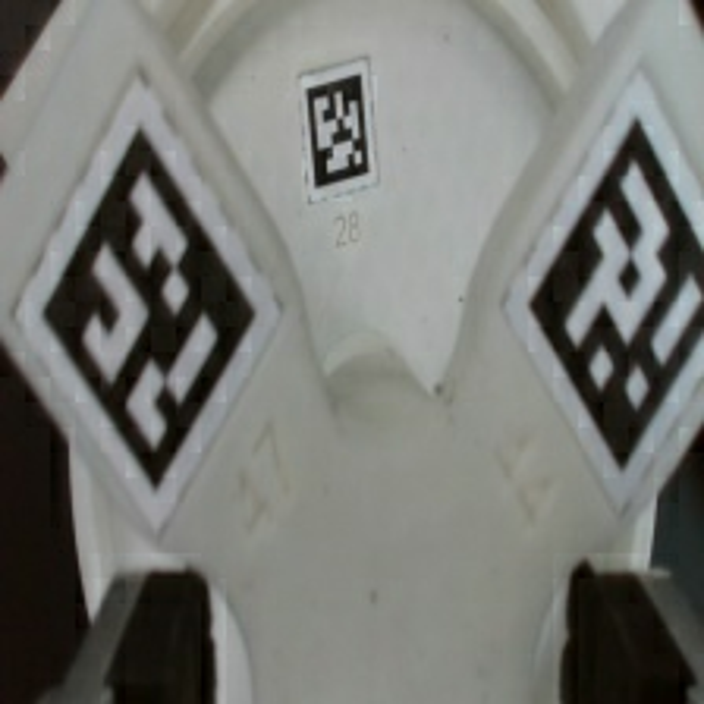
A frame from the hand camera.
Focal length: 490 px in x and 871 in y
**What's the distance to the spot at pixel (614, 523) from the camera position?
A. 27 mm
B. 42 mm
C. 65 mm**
C. 65 mm

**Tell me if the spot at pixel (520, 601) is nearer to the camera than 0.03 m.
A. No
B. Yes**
A. No

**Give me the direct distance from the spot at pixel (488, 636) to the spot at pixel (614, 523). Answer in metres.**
0.019 m.

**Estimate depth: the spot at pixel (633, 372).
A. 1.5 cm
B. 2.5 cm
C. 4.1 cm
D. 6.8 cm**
D. 6.8 cm

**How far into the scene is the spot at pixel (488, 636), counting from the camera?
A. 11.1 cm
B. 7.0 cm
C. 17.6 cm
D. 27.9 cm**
B. 7.0 cm

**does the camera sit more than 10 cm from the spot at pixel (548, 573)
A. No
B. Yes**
A. No

